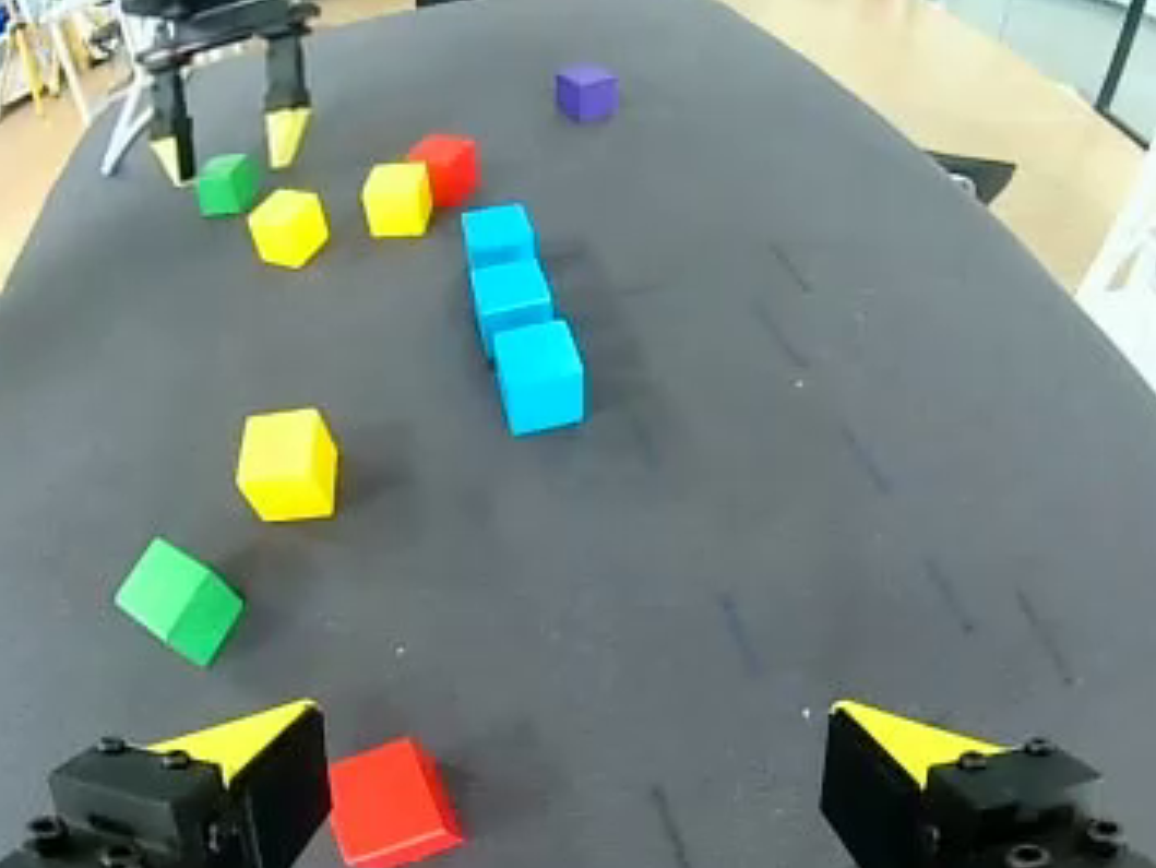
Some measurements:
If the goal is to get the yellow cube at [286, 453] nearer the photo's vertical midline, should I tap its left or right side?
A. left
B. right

A. left

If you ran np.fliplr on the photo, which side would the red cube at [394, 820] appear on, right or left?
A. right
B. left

A. right

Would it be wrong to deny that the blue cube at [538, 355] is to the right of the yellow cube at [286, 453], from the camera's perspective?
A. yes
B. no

A. yes

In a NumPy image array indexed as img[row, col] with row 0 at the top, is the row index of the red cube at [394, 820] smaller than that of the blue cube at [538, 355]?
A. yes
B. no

B. no

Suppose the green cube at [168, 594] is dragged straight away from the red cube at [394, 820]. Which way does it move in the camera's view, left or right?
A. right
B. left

B. left

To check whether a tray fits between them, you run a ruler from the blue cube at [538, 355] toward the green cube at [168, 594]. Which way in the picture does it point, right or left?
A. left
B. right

A. left

